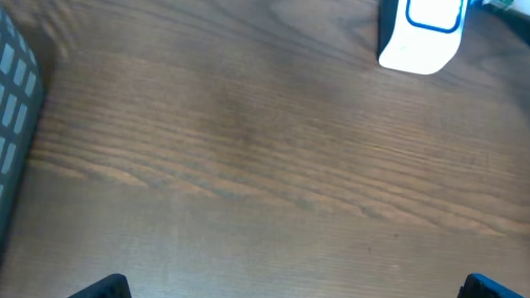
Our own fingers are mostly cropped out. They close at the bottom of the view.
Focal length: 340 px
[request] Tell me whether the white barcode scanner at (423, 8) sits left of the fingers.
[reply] no
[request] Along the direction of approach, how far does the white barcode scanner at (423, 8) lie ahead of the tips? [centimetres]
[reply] 37.4 centimetres
